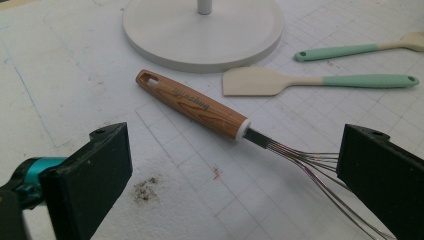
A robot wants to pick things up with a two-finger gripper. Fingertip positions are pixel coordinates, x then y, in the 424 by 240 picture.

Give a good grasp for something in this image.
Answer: [[190, 135], [208, 92]]

